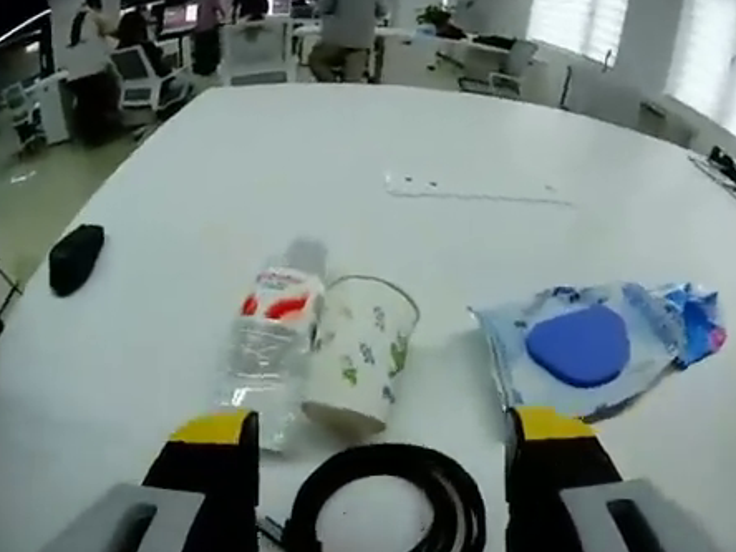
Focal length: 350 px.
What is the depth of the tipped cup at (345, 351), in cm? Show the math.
Actual span ≈ 5.4 cm
Endpoints: (312, 344), (403, 365)
Span in the image = √((403 - 312)² + (365 - 344)²) = 93 px
Distance from the camera = focal length × actual span / span in the image = 350 × 5.4 / 93 = 20.3 cm
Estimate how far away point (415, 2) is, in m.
4.527
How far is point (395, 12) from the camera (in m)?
4.573
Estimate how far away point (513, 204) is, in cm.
44.7
